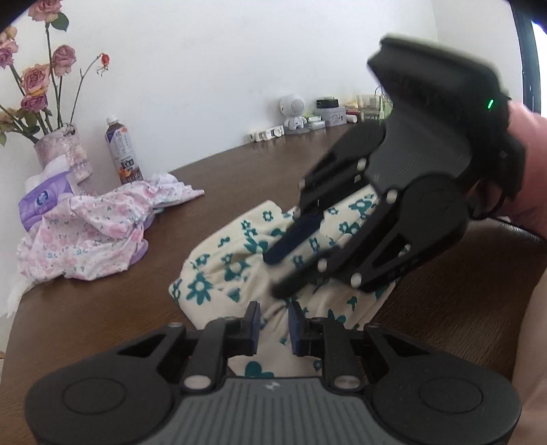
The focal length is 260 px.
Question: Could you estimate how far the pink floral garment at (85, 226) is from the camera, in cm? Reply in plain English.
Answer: The range from the camera to the pink floral garment at (85, 226) is 34.5cm.

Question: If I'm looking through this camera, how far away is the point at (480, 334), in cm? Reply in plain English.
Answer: In camera coordinates, the point at (480, 334) has a depth of 14.5cm.

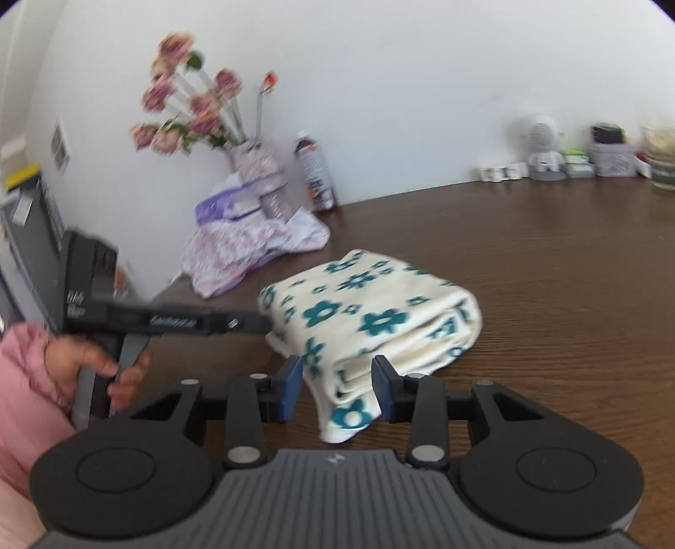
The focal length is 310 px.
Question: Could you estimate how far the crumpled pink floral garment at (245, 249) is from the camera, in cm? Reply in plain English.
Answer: The range from the camera to the crumpled pink floral garment at (245, 249) is 53.3cm.

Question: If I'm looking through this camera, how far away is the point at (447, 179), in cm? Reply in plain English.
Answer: In camera coordinates, the point at (447, 179) has a depth of 66.8cm.

